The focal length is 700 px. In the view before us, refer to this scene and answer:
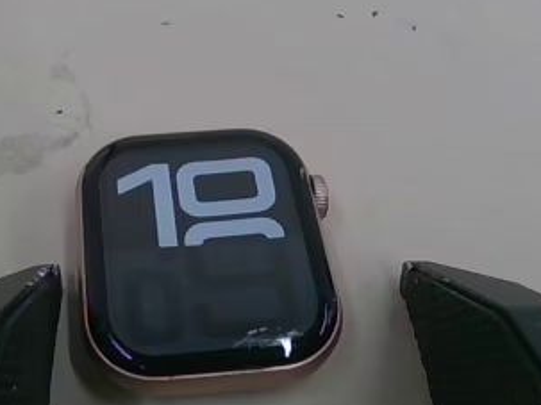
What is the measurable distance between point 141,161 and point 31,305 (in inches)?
1.26

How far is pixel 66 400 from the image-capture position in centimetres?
9.3

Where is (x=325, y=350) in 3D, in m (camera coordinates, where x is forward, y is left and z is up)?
(0.095, -0.007, -0.020)

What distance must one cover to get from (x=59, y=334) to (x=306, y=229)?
0.039 m

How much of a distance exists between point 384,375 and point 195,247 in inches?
1.28

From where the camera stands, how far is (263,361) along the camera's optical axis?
9.2 cm

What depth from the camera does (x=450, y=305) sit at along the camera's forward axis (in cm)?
9.1

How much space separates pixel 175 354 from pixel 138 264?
0.046 feet

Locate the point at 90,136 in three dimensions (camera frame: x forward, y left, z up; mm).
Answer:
(117, 31, 11)

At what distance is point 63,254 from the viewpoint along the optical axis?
0.105m

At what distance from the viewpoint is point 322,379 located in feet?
0.332

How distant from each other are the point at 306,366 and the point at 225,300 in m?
0.014

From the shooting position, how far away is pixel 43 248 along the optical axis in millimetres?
104

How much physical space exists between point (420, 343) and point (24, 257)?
0.059m

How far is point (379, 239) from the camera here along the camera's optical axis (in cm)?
11.3

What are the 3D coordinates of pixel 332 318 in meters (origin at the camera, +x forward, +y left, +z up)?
(0.097, -0.008, -0.016)

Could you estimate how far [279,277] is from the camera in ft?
0.321

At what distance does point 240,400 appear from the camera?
9.7 cm
